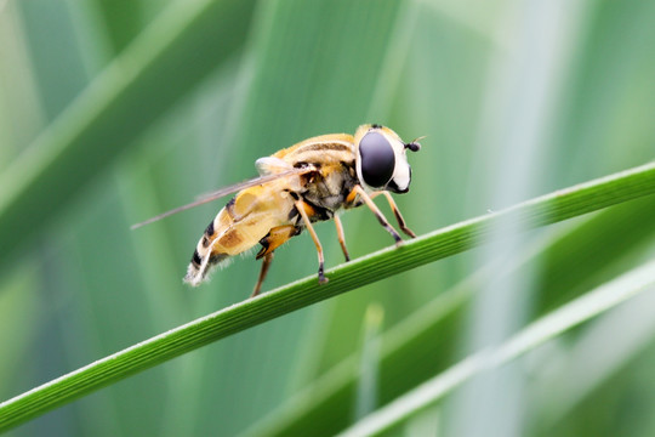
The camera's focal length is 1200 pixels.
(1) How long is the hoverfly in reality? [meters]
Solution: 0.013
